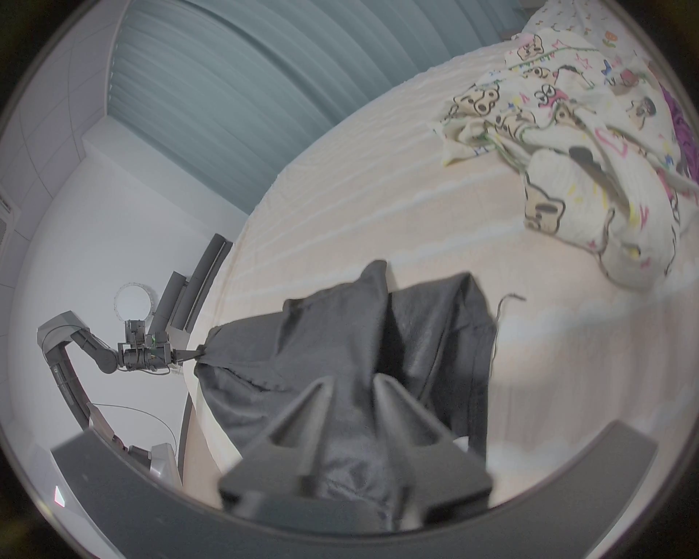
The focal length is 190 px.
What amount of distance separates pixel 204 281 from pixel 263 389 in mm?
2195

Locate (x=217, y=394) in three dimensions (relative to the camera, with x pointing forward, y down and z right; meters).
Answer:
(0.274, 0.213, -0.245)

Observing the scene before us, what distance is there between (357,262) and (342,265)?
0.078ft

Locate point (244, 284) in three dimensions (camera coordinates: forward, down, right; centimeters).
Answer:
(47.1, 1.2, -28.3)

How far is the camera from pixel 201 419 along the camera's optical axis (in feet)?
1.051

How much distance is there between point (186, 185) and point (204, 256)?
2.902 feet

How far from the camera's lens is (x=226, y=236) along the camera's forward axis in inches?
80.44

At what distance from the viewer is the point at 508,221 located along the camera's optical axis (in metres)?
0.117

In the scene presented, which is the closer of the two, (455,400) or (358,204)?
(455,400)

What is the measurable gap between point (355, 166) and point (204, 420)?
26.20 inches

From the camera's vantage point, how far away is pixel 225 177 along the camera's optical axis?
1694 millimetres

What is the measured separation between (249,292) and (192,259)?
2082 mm

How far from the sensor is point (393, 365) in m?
0.116

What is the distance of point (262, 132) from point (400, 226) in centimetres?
177.5

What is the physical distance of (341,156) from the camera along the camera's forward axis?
46.4 cm

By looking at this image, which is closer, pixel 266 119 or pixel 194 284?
pixel 266 119

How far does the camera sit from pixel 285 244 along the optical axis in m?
0.393

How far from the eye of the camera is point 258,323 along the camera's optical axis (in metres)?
0.286

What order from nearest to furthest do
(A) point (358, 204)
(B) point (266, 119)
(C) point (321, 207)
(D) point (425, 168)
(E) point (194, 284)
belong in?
1. (D) point (425, 168)
2. (A) point (358, 204)
3. (C) point (321, 207)
4. (B) point (266, 119)
5. (E) point (194, 284)

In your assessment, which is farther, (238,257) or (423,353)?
(238,257)

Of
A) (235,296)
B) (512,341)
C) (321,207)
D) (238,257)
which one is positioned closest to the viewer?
(512,341)

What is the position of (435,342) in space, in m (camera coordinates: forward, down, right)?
(0.106, 0.038, 0.053)

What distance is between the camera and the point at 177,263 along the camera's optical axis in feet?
5.381
